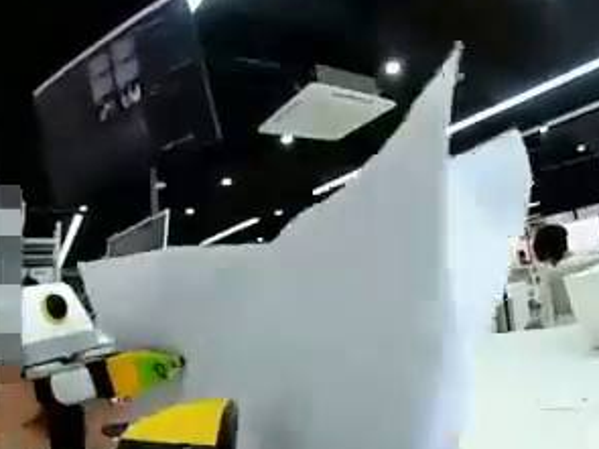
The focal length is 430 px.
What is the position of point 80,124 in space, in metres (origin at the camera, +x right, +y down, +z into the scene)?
(-0.548, -0.247, 0.950)

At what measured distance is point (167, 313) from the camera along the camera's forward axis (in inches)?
9.27

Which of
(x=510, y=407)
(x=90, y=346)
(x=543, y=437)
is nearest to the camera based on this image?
(x=90, y=346)

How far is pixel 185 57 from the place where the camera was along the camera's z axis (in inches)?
31.98

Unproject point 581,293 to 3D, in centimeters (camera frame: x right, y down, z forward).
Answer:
(50.6, 12.7, 63.9)

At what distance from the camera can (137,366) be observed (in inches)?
9.33

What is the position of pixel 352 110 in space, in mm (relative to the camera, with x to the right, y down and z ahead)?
(470, -998, 3658)

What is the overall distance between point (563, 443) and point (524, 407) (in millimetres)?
146

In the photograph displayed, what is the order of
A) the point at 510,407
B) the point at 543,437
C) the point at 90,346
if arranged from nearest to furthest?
the point at 90,346
the point at 543,437
the point at 510,407

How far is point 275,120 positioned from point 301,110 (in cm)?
26.8

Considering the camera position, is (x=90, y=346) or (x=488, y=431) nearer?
(x=90, y=346)

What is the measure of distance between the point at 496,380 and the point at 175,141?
0.759m

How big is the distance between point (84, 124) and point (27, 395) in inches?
33.16

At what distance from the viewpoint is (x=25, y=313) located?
0.928 feet

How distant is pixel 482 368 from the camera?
74.3 cm

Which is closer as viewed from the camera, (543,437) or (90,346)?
(90,346)

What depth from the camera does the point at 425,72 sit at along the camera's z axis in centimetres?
365.0

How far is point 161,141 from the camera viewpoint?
856 mm

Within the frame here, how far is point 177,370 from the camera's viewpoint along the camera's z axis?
0.234 m

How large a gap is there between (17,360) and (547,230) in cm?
263.3

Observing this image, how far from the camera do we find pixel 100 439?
297mm

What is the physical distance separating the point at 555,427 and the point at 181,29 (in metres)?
0.930
